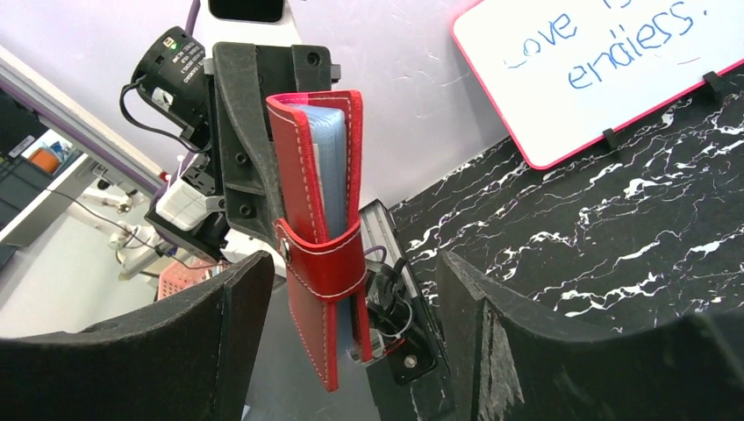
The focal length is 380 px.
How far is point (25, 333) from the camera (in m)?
1.89
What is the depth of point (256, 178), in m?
0.21
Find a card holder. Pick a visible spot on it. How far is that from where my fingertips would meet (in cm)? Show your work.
Where the fingertips would meet: pixel (352, 259), depth ≈ 14.9 cm
Card holder: pixel (326, 269), depth ≈ 12.2 cm
Ahead = object depth - fingertip depth = 12.2 - 14.9 = -2.7 cm
Right of the fingertips ≈ -0.7 cm
Down from the fingertips ≈ 0.0 cm
Straight-line distance = √(ahead² + right² + down²) = √((-2.7)² + (-0.7)² + 0.0²) = 2.8 cm
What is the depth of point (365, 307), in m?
0.14
